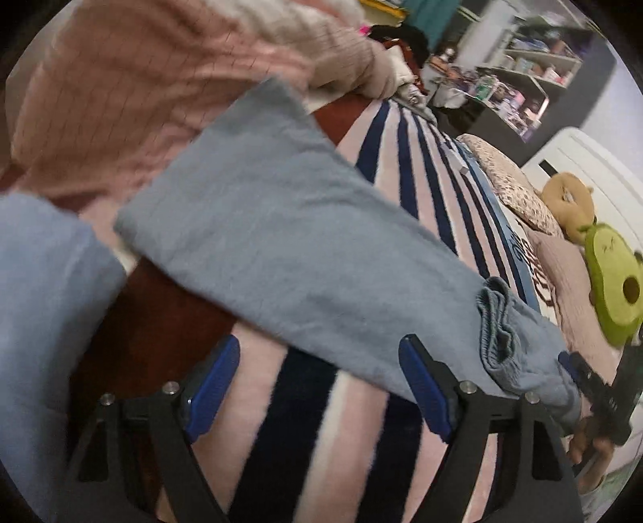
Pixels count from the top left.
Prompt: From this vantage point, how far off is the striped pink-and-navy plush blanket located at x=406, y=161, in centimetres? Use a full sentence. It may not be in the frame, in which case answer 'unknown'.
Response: The depth of the striped pink-and-navy plush blanket located at x=406, y=161 is 41.7 centimeters.

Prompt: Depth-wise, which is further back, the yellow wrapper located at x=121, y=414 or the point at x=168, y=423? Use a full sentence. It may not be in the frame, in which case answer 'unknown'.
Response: unknown

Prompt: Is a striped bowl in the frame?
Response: No.

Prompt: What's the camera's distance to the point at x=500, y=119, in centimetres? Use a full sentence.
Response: The camera sees the point at x=500, y=119 at a depth of 85.5 centimeters.

